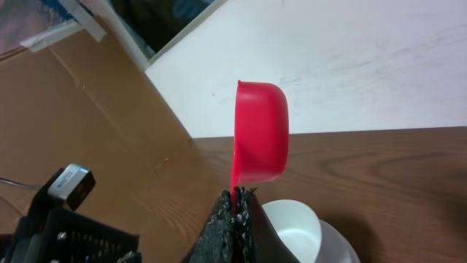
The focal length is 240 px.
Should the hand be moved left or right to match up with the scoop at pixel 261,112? Relative to the gripper, the scoop at pixel 261,112 is on the right.
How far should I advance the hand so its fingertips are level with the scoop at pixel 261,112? Along the tool axis, the scoop at pixel 261,112 sits beyond the tool tip by 21 mm.
